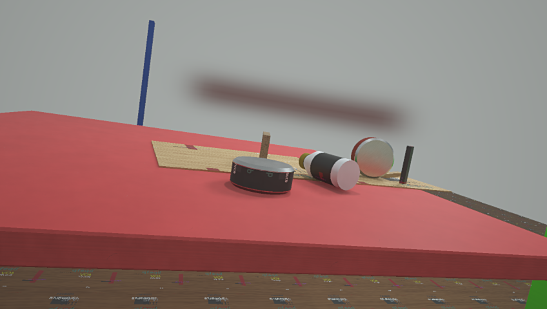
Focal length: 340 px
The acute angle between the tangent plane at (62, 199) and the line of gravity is 90 deg.
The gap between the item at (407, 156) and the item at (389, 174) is 4 cm.
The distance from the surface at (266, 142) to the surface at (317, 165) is 11 cm.
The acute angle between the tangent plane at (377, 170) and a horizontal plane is 90 deg.
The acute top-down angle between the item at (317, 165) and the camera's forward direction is 33 deg.
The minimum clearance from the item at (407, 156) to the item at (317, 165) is 19 cm.
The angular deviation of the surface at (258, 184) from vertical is 0 deg.
